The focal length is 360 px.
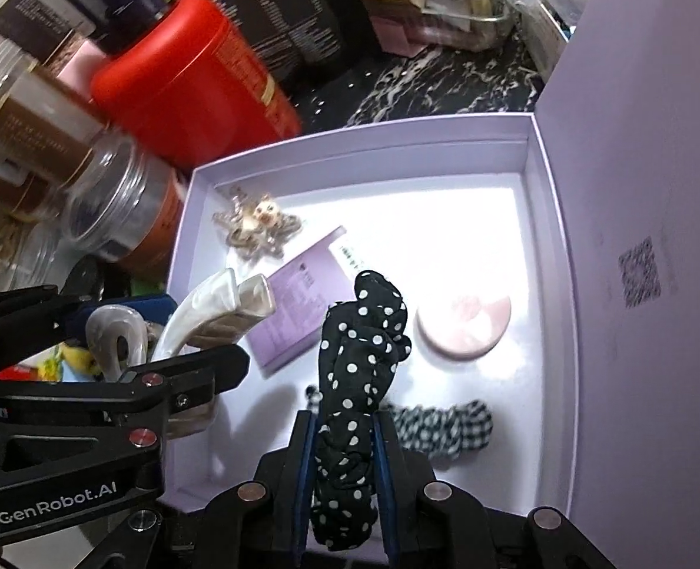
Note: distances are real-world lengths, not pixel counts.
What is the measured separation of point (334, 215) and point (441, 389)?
5.24 inches

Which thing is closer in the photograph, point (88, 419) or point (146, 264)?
point (88, 419)

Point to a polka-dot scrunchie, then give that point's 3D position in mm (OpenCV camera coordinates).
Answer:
(357, 370), at (2, 27, 112)

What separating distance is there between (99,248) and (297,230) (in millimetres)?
137

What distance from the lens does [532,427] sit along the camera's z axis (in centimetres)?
16.7

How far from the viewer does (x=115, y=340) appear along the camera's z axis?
0.133 m

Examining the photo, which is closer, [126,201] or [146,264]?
[126,201]

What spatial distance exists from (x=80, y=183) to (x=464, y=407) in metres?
0.260

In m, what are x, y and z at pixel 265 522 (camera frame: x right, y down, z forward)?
(-0.018, 0.050, 0.063)

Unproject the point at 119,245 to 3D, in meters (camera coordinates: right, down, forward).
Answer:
(-0.145, -0.029, 0.197)

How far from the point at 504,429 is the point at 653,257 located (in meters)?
0.126

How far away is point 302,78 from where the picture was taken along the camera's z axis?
0.293 metres

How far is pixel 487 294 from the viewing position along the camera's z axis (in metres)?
0.177

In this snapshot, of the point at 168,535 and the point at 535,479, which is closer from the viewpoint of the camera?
the point at 168,535

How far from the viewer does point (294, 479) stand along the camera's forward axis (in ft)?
0.249

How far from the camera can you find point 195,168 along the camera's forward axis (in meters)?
0.231

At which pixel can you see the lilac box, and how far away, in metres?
[545,252], 0.178 metres

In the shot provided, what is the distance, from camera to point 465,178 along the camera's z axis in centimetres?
22.3

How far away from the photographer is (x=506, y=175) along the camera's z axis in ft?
0.707
